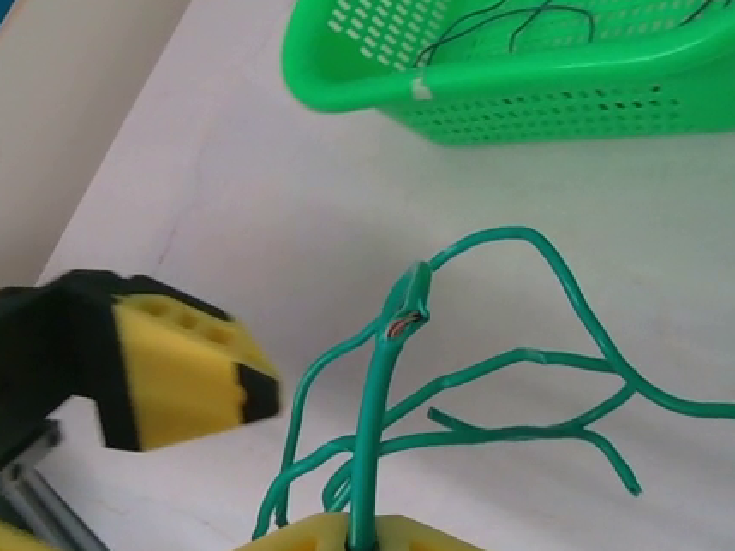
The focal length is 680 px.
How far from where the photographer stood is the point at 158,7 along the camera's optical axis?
763 mm

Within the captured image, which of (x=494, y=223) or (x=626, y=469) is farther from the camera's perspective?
(x=494, y=223)

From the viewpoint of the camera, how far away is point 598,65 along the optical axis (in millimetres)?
233

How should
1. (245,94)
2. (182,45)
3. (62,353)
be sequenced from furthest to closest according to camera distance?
(182,45)
(245,94)
(62,353)

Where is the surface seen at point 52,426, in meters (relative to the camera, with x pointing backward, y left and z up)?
(-0.225, 0.108, -0.052)

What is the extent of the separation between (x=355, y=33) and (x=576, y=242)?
0.172m

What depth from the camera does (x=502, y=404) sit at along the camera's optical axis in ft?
1.005

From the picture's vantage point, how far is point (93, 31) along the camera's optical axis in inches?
28.27

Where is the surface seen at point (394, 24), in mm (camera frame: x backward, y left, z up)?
(-401, -16, 147)

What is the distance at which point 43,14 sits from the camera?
681 mm

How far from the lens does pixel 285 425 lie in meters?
0.380

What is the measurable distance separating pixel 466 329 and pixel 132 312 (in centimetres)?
17.3

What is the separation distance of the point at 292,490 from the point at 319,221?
0.566ft

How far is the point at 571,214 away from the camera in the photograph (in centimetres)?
32.8

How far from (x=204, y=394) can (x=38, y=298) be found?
6.1 cm

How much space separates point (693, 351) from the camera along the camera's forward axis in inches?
10.50

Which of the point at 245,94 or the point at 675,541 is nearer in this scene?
the point at 675,541
